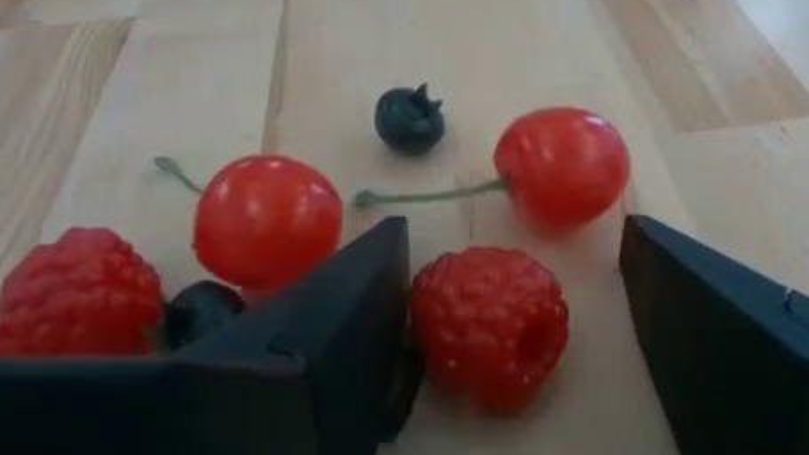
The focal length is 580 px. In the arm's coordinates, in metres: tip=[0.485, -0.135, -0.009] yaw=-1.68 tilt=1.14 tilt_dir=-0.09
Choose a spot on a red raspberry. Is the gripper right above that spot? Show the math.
Red raspberry: pixel (488, 303)
Spot straight below the gripper: (526, 243)
Error right in the image ≈ -0.007 m
Error up in the image ≈ -0.020 m
Image right, in the arm's axes = (cos(yaw), sin(yaw)) = (cos(-1.68), sin(-1.68)) = (-0.109, -0.994)
Image up, in the arm's axes = (-sin(yaw), cos(yaw)) = (0.994, -0.109)
Move = error right × image right + error up × image up = -0.007 × (-0.109, -0.994) + (-0.020) × (0.994, -0.109) = (-0.019, 0.009) m
Goal = tip + move = (0.485, -0.135) + (-0.019, 0.009) = (0.466, -0.126) m
Distance to move = √((-0.019)² + 0.009²) = 0.021 m
Lined up (within 0.02 m)? 0.021 ≥ 0.02, so no
